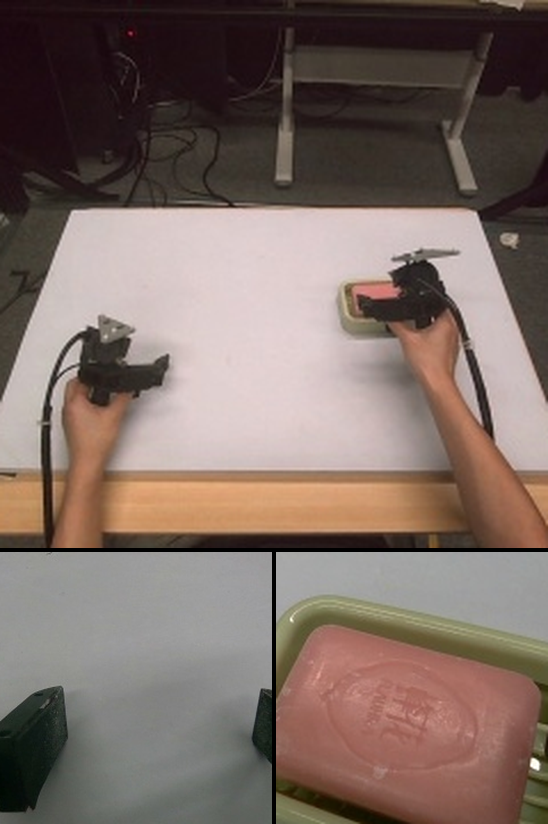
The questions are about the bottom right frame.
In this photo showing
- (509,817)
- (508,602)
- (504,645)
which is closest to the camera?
(509,817)

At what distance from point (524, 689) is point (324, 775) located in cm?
6.4

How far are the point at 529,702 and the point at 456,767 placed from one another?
31 mm

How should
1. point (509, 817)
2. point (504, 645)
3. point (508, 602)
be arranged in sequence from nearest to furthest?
1. point (509, 817)
2. point (504, 645)
3. point (508, 602)

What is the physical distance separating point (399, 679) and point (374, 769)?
2.9 cm

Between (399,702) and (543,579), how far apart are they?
121 millimetres

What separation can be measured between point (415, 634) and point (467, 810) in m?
0.066

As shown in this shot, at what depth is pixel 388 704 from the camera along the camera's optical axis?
115mm

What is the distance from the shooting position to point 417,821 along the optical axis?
0.108 metres

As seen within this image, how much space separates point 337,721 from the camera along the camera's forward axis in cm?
11.1

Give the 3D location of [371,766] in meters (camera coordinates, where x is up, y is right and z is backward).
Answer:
(-0.022, -0.012, -0.107)

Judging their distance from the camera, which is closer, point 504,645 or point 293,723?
point 293,723

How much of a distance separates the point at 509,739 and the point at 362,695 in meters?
0.044

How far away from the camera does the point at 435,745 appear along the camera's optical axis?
110 millimetres

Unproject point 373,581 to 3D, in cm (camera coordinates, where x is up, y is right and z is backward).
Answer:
(5.4, -2.0, -19.3)

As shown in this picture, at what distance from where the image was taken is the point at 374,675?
0.390 feet

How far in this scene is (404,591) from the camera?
191mm

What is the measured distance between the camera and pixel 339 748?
108 millimetres

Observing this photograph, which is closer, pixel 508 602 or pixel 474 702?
pixel 474 702

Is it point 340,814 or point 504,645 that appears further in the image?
point 504,645

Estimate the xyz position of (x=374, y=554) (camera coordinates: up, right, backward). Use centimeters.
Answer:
(7.0, -2.0, -20.1)

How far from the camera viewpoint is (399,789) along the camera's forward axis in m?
0.106

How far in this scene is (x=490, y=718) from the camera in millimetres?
115
